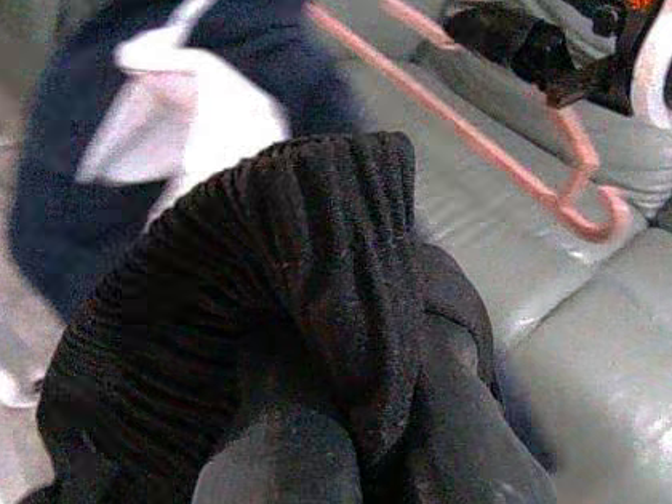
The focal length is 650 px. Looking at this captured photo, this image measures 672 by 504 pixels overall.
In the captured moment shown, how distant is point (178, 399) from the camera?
0.102 m

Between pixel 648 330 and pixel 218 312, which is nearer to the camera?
pixel 218 312

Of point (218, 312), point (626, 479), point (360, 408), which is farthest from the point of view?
point (626, 479)

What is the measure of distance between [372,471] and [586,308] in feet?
2.482

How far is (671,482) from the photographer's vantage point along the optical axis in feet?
2.072

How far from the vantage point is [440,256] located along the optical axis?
0.335 ft

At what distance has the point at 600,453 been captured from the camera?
2.150 ft

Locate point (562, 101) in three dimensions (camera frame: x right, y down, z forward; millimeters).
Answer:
(107, -71, 317)

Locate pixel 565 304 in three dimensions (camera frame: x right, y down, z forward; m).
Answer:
(0.263, 0.062, 0.753)

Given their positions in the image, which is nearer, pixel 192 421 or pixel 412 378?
pixel 412 378

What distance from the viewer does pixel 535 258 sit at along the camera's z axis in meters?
0.796

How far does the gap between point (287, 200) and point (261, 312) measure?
0.020m

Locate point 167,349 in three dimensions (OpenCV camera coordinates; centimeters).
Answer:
(-2.7, 1.6, 10.2)

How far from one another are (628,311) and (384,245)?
0.797 metres

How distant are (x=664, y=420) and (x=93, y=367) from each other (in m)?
0.685

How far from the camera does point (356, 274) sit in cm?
6.9

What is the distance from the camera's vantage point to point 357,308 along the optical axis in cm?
6.7

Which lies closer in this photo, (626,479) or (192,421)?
(192,421)

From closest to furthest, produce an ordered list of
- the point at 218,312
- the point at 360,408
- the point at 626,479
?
the point at 360,408 → the point at 218,312 → the point at 626,479

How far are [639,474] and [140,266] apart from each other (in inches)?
26.46

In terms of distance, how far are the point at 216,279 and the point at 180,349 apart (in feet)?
0.057

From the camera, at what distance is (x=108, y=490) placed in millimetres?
109

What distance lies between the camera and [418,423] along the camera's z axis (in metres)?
0.062
